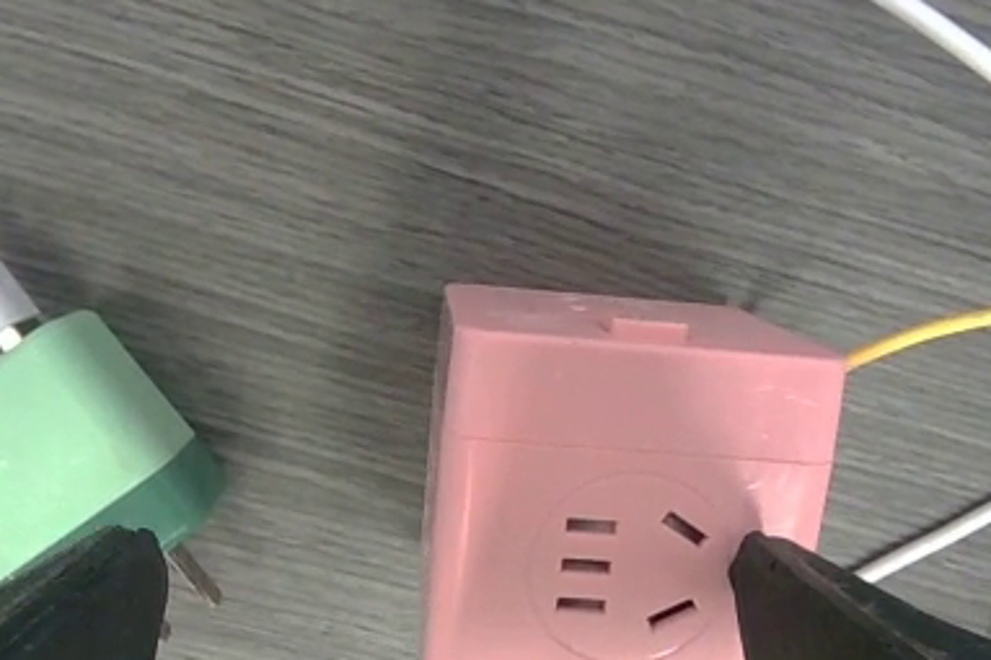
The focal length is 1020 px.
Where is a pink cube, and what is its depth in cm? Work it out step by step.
Position in the image: (614, 433)
Endpoints: (427, 490), (819, 523)
Size in pixels = √((819 − 427)² + (523 − 490)²) = 393 px
Actual size ≈ 5.7 cm
Distance from the camera = focal length × actual size / size in pixels = 1020 × 5.7 / 393 = 14.8 cm
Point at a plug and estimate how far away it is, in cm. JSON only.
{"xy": [58, 441], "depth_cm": 17.6}
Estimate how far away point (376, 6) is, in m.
0.18
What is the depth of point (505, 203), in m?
0.20
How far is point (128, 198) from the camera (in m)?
0.19
